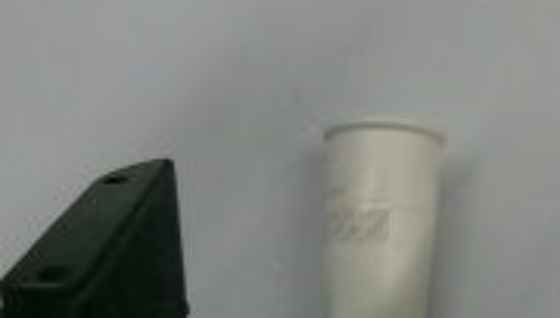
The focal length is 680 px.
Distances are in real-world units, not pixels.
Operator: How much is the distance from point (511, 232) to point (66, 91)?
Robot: Close to 119 millimetres.
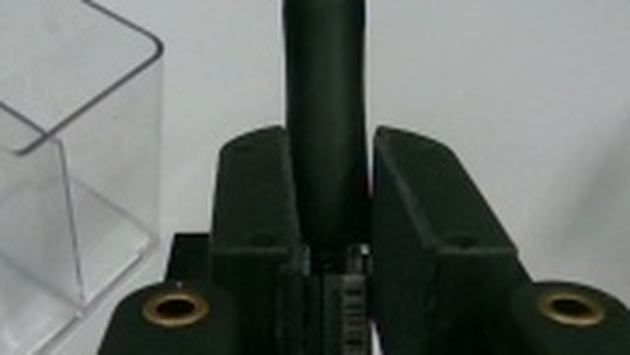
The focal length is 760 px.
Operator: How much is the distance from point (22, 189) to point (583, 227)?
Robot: Close to 220 millimetres.
